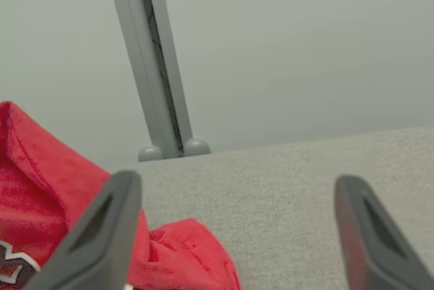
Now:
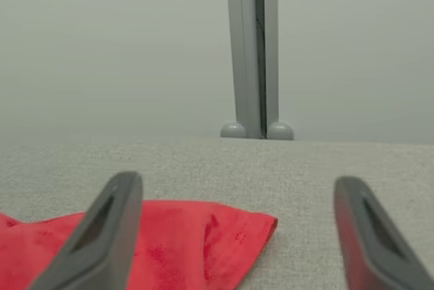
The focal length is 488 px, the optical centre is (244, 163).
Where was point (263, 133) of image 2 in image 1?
[180, 152]
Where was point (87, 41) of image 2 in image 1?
out of view
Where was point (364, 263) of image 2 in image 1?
on the gripper
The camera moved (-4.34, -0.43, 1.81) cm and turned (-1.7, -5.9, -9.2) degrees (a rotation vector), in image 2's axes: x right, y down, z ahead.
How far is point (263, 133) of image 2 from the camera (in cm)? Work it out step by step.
Same point in image 1: (180, 152)
Lens distortion: small
Without the rotation = (180, 152) rotated by (1.7, 5.9, 9.2) degrees = (234, 132)
Parallax in x = 234 - 263 = -29 px
Pixels from centre = 234 - 244 = -10 px
Depth = (focal length * move right - pixels from centre * move ahead) / parallax = (488 * (-4.34) - (-10) * 1.81) / (-29) = (-2117.92 - (-18.1)) / (-29) = -2099.82 / (-29) = 72.4 cm
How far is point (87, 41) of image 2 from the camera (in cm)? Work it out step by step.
Same point in image 1: out of view, so can't triangulate
Depth ~ 69.3 cm
